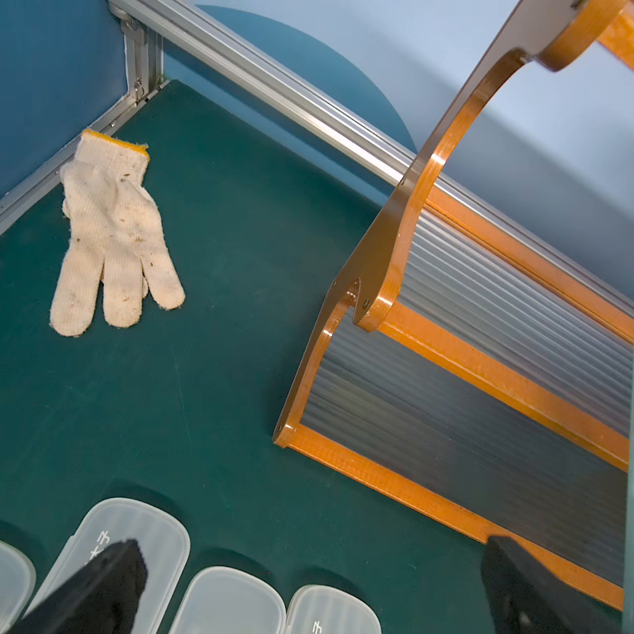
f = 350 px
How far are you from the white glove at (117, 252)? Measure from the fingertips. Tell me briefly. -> My estimate: 31.0 cm.
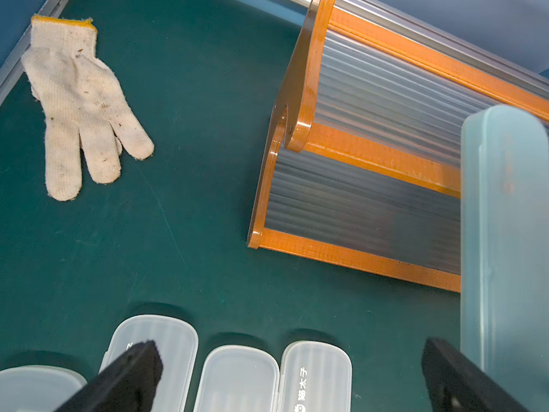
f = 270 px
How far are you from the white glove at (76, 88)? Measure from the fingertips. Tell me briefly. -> My estimate: 35.2 cm.
